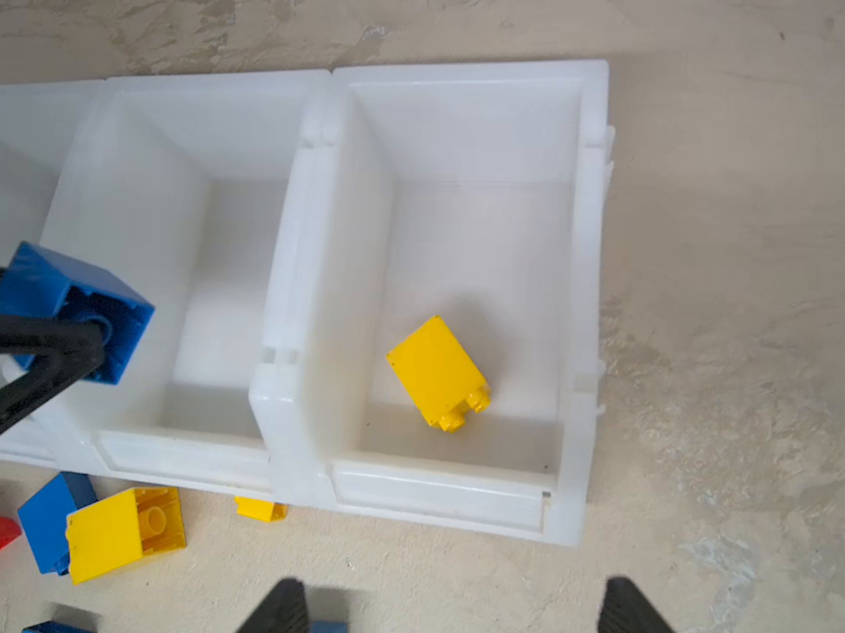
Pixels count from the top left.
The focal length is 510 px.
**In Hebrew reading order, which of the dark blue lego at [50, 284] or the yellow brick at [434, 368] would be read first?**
the yellow brick

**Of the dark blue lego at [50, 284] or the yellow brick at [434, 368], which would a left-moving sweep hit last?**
the dark blue lego

